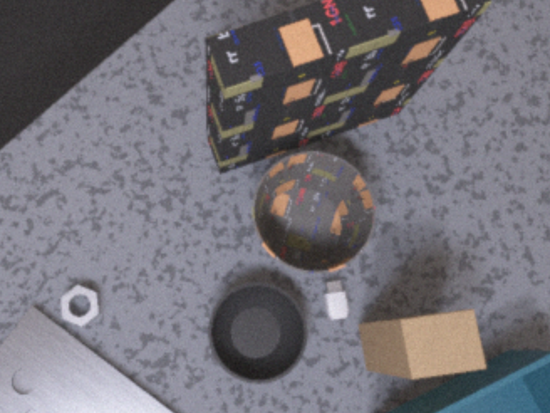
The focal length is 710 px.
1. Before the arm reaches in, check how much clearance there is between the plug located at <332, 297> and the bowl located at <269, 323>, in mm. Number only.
29
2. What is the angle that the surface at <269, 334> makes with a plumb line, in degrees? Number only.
90
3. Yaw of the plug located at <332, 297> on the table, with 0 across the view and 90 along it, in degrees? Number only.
81
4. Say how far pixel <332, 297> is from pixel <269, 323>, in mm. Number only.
62
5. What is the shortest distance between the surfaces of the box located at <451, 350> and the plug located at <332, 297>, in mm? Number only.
13
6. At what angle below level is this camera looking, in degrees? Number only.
78
